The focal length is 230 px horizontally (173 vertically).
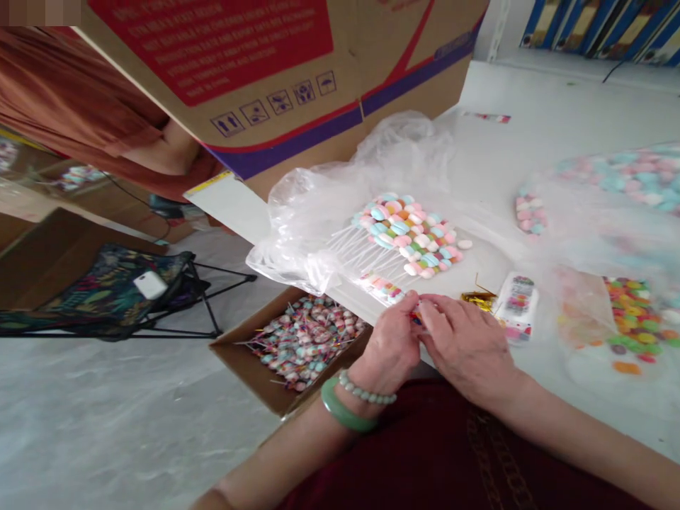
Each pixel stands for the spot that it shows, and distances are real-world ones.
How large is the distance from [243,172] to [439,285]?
0.403 meters

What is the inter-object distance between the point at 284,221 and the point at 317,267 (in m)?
0.117

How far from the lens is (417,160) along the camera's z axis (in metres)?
0.469

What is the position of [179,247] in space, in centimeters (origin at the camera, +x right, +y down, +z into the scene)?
(-85.0, -5.2, 154.7)

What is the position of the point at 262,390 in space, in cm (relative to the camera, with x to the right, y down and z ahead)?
(-16.7, 41.4, 58.9)

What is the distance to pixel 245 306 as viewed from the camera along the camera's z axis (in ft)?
3.965

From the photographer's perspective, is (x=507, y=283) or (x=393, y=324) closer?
(x=393, y=324)

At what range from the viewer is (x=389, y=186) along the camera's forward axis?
472mm

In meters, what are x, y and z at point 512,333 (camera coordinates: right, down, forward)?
(0.252, 0.156, 0.284)

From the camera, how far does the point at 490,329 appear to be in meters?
0.215

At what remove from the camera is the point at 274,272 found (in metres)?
0.429

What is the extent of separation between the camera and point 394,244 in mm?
363

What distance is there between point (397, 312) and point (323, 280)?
14.6 centimetres

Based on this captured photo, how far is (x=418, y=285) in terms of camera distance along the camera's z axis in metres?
0.373

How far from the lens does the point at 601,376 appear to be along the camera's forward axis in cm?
22.1

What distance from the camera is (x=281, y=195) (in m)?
0.441

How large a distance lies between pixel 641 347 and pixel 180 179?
44.38 inches

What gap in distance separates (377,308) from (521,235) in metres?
0.318

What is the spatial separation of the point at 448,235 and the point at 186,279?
942mm
